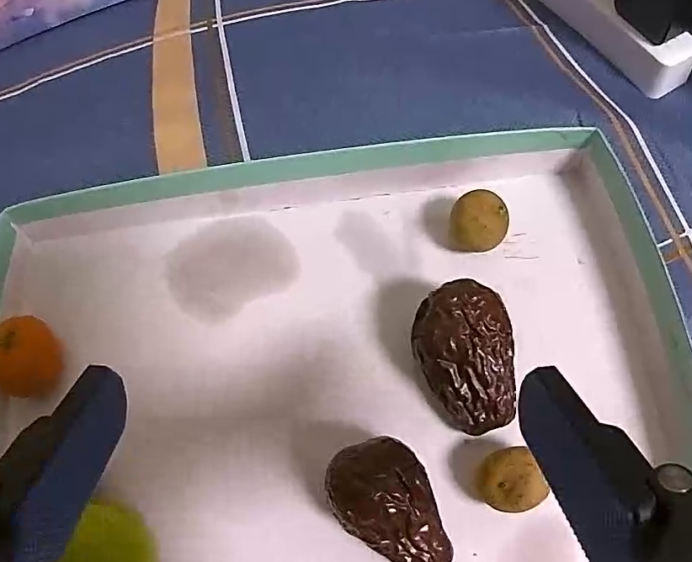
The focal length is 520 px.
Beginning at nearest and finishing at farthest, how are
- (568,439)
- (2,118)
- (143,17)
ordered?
(568,439) < (2,118) < (143,17)

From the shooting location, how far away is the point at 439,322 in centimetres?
17.7

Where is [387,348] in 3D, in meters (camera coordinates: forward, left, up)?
(0.204, -0.017, -0.027)

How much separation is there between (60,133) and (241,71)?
0.116m

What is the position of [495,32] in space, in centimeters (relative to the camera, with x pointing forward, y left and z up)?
(28.3, -9.4, 15.1)

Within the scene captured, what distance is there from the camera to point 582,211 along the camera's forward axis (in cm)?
22.5

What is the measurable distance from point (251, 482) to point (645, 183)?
23.0cm

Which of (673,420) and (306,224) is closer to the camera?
(673,420)

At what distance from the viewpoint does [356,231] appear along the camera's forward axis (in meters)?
0.228

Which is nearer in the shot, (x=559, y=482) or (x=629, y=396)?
(x=559, y=482)

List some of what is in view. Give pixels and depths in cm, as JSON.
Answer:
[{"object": "white tray", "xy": [288, 207], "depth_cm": 23.4}, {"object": "orange", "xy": [24, 356], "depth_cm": 18.1}]

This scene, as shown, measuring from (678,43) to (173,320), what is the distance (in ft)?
1.046

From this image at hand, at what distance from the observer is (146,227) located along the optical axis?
233 mm

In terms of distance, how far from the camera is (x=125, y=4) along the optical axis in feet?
1.071

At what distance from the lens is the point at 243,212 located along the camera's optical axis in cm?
23.4

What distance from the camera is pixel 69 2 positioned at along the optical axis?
31.2 cm

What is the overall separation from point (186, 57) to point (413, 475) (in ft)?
0.861

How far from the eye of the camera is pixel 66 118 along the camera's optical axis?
0.271m
